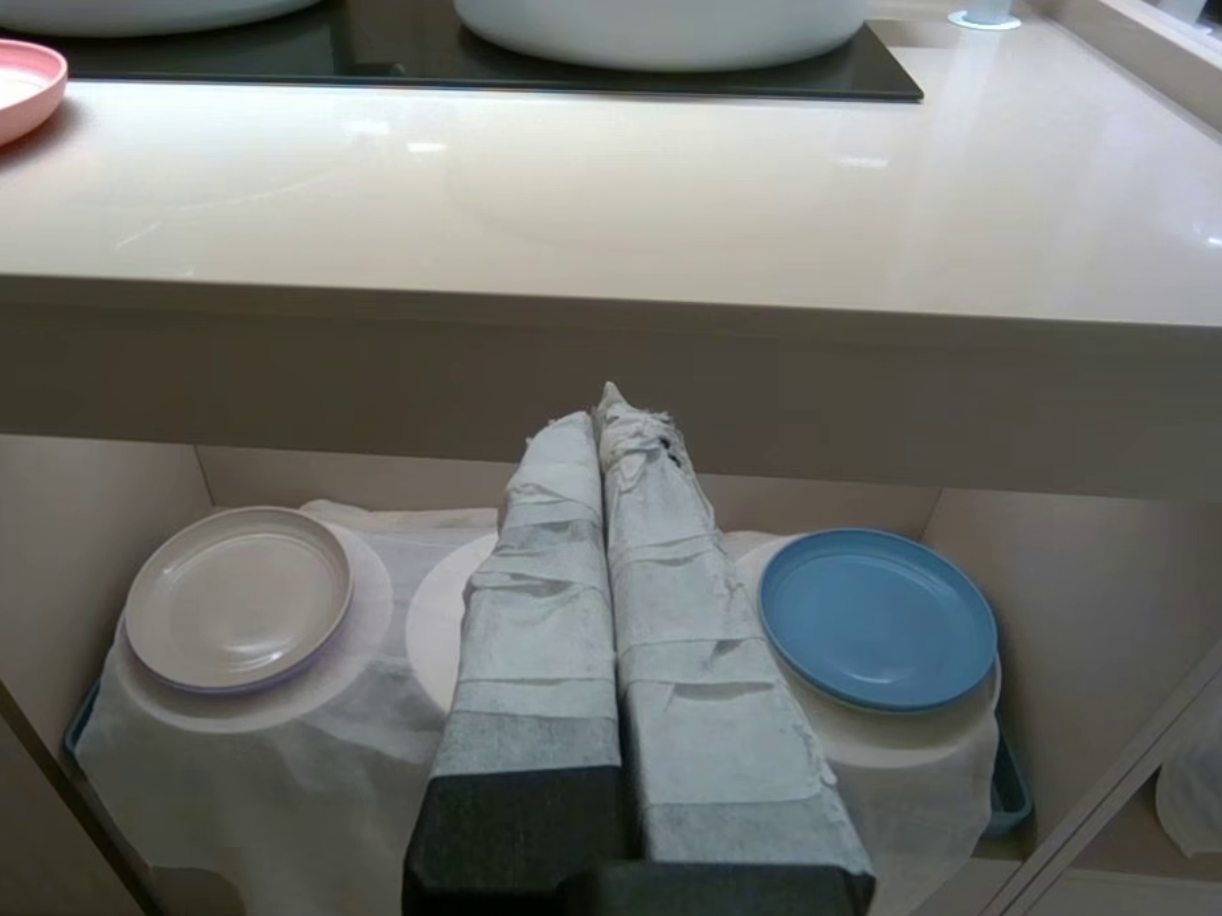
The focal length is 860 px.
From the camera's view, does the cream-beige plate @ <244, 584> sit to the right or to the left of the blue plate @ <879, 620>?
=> left
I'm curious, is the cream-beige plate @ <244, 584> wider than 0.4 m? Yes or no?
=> no
